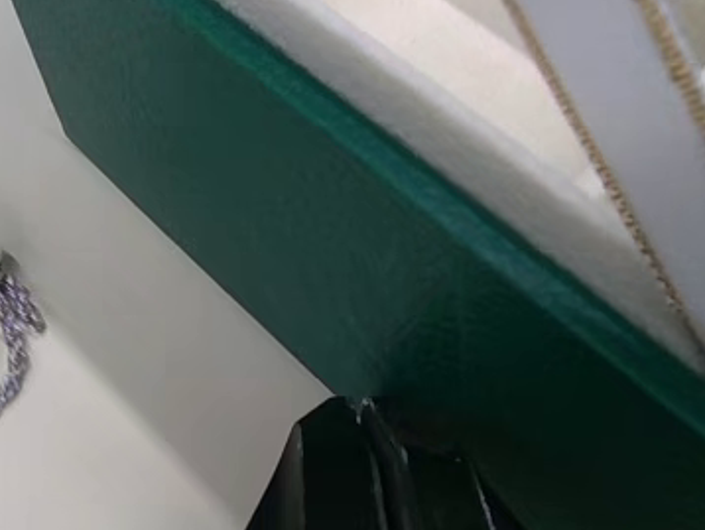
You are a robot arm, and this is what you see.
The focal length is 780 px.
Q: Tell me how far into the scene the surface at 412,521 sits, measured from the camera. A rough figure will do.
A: 6 centimetres
